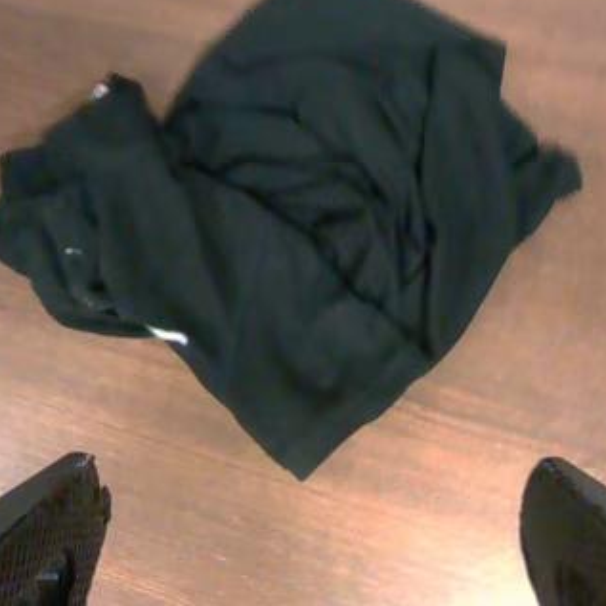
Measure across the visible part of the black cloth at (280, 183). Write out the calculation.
Actual size ≈ 31.1 cm
Opposite edges: (184, 86), (446, 349)
Size in pixels = sqrt((446 - 184)^2 + (349 - 86)^2) = 371 px
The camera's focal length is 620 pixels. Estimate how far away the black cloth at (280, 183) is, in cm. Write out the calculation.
Distance = focal length * actual size / size in pixels = 620 * 31.1 / 371 = 52.0 cm
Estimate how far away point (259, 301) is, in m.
0.469
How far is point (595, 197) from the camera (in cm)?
48.9
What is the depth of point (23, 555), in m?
0.072
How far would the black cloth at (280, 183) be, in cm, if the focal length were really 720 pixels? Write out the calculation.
Distance = focal length * actual size / size in pixels = 720 * 31.1 / 371 = 60.4 cm
